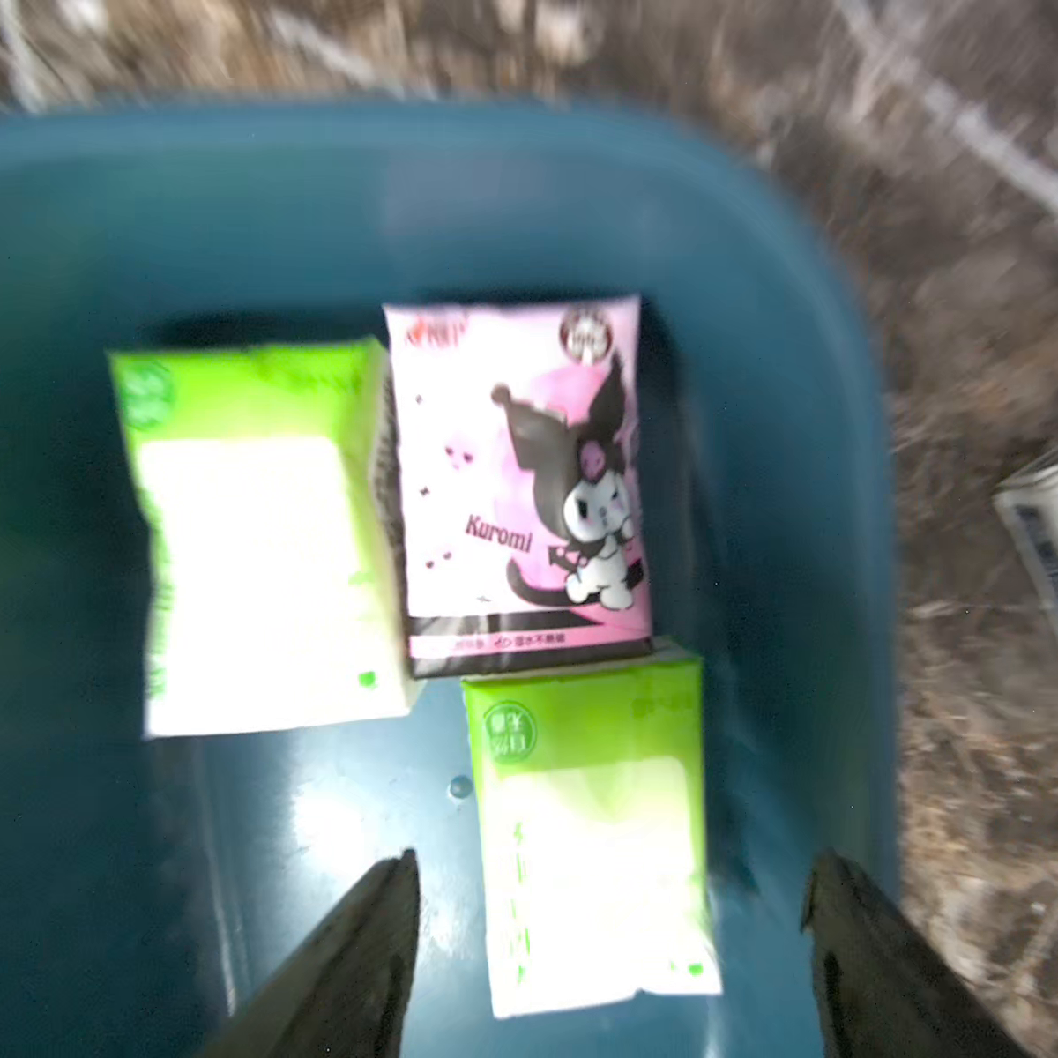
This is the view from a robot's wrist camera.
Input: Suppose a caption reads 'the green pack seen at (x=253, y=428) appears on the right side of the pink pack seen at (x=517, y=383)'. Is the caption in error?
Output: yes
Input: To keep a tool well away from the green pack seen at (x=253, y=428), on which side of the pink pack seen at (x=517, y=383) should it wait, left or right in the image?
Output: right
